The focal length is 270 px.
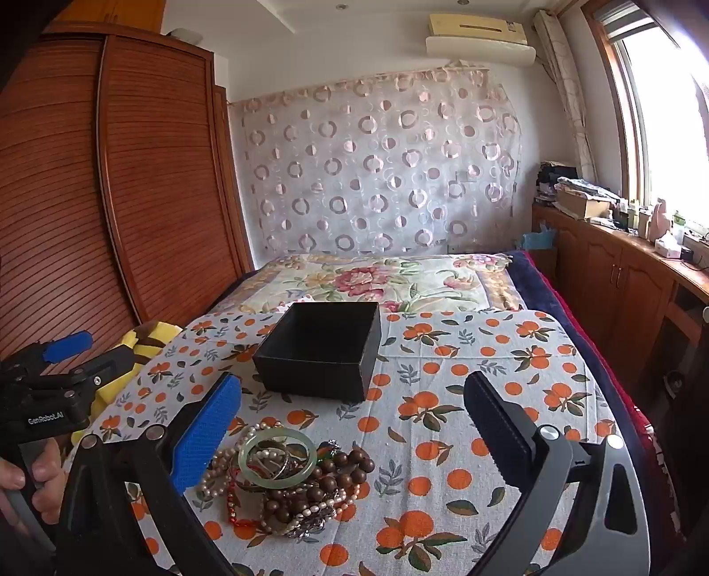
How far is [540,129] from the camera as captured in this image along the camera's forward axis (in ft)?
4.844

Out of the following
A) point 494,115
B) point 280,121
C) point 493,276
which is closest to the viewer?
point 493,276

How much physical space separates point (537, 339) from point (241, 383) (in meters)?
0.414

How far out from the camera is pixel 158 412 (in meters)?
0.280

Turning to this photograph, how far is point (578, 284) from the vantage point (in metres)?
1.244

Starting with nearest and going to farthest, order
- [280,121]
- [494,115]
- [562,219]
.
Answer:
[562,219]
[494,115]
[280,121]

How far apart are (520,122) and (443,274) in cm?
158.1

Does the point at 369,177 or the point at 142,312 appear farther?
the point at 369,177

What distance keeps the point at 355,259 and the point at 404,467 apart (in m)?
1.385

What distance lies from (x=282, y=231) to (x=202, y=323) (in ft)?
6.359

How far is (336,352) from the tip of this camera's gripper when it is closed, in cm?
23.9

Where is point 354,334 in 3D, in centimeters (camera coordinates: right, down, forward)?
(0.2, 5.0, 38.5)

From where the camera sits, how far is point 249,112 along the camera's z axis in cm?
184.7

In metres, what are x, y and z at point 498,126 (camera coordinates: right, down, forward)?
(1.119, -1.322, 1.567)

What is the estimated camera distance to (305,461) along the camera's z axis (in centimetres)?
22.2

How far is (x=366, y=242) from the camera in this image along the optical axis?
7.294 feet

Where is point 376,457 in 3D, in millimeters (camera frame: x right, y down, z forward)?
(21, 145, 219)

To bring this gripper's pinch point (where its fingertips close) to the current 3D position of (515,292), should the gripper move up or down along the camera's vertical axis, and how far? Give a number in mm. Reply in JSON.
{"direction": "up", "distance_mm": 65}

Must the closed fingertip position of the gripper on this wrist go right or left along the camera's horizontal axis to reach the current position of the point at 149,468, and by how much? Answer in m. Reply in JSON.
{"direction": "left", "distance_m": 0.055}

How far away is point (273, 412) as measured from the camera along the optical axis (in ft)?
0.932

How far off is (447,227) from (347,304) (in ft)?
6.309

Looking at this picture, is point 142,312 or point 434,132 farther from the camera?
point 434,132

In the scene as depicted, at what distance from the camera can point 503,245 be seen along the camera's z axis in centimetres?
196.4

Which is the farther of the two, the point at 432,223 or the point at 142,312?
the point at 432,223

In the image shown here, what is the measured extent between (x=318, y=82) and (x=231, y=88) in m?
0.855

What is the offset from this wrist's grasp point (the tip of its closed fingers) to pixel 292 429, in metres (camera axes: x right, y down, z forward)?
(-0.059, 0.087, 0.105)

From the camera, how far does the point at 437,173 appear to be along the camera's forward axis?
6.118 ft
